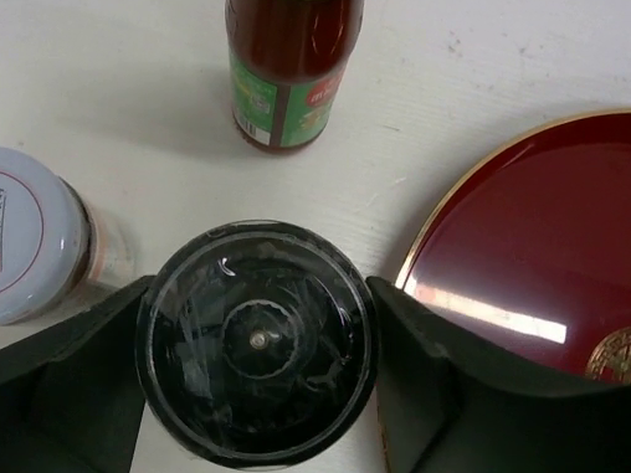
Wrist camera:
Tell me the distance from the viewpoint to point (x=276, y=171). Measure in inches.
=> 10.5
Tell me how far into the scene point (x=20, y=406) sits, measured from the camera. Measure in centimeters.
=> 6.5
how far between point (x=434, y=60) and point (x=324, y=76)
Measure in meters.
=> 0.129
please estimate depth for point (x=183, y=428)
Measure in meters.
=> 0.111
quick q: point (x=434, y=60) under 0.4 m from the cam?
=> yes
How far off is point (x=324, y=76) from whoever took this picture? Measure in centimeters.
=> 19.1
